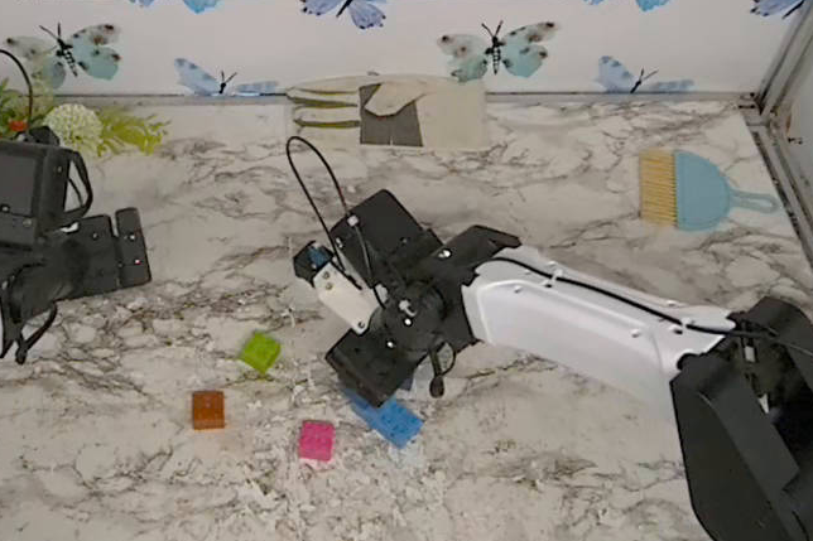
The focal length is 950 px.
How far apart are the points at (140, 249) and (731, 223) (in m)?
0.716
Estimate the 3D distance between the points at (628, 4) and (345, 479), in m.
0.674
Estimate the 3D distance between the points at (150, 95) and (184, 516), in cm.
58.7
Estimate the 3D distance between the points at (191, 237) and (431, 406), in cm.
33.6
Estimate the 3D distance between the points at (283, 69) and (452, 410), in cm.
50.4
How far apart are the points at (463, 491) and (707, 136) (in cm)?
58.7
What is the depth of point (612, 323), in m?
0.578
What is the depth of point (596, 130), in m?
1.212
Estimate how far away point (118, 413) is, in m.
0.960
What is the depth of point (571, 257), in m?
1.085
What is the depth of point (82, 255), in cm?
78.0
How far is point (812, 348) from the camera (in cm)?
52.9
